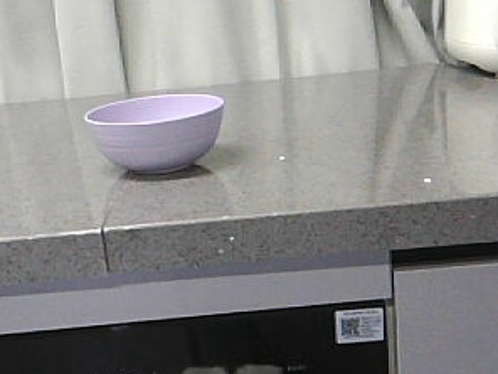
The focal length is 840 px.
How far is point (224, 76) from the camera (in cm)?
126.2
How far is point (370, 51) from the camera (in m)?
1.244
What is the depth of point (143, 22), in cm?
125.0
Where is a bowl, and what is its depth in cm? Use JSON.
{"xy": [160, 132], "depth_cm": 74.3}
